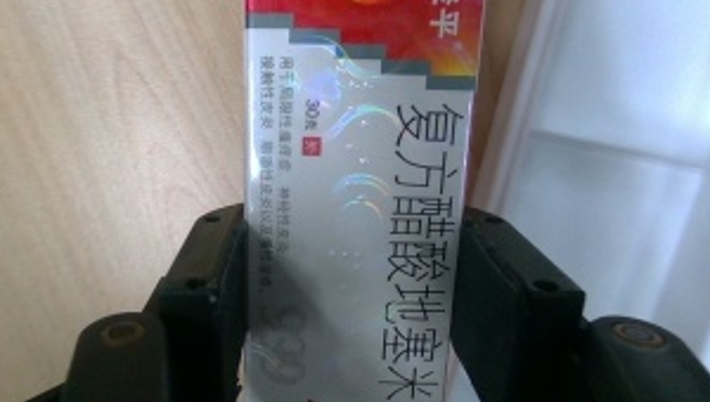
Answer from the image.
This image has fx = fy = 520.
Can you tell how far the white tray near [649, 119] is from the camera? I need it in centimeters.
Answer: The white tray near [649, 119] sits about 18.8 cm away.
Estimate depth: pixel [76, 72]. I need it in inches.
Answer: It's 6.4 in away.
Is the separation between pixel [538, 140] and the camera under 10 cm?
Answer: no
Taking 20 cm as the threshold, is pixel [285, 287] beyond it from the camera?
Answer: no
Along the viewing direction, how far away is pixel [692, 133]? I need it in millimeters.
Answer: Estimated at 190 mm.
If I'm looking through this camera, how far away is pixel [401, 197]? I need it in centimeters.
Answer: Roughly 9.3 cm from the viewpoint.
